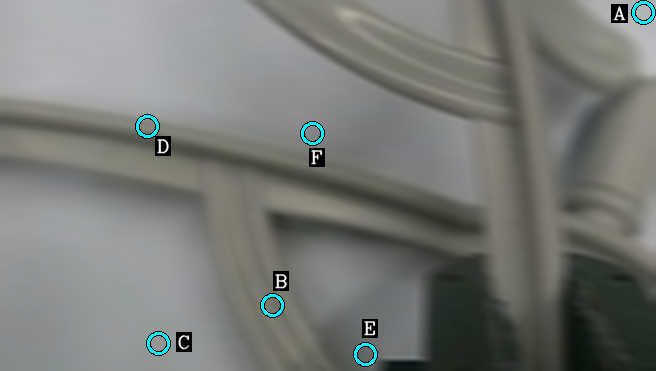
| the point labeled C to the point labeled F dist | 5 cm |
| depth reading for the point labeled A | 14 cm |
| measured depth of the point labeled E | 13 cm |
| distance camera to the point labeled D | 14 cm |
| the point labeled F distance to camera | 15 cm |
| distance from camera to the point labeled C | 13 cm |
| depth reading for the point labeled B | 13 cm |
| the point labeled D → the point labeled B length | 4 cm |
